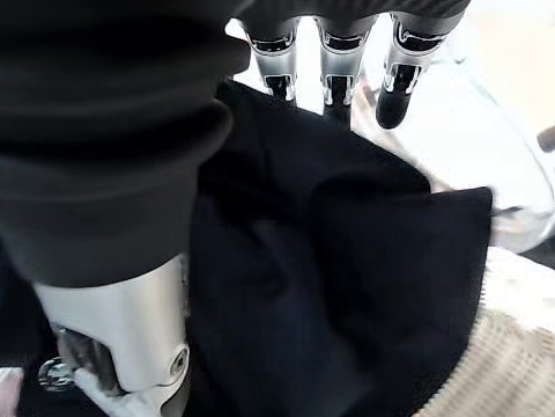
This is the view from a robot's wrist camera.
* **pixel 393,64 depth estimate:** 5 in
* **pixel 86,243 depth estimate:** 3 in
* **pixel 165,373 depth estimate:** 3 in
